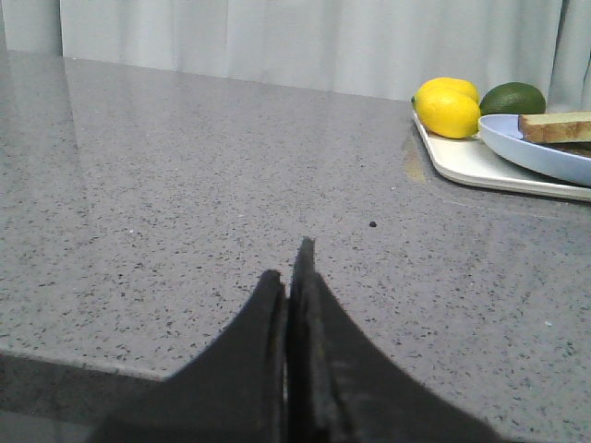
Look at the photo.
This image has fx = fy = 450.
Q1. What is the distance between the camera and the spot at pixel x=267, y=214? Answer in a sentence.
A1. It's 33.5 cm away.

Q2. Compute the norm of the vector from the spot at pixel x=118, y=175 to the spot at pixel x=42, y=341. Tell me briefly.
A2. Approximately 18.9 cm.

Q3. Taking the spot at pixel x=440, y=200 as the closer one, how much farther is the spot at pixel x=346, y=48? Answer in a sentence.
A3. The spot at pixel x=346, y=48 sits 34.4 cm further back.

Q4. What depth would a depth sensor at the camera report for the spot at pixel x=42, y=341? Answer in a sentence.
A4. It's roughly 20.4 cm from the lens.

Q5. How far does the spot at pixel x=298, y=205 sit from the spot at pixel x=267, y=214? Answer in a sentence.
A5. That's roughly 3.0 cm.

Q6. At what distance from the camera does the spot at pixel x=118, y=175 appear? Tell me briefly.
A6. 37.1 cm, roughly.

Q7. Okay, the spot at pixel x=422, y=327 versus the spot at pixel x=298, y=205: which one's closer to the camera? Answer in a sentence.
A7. The spot at pixel x=422, y=327 is nearer.

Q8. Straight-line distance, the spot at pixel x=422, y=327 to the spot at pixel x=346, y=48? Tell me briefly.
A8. Around 58.3 cm, point to point.

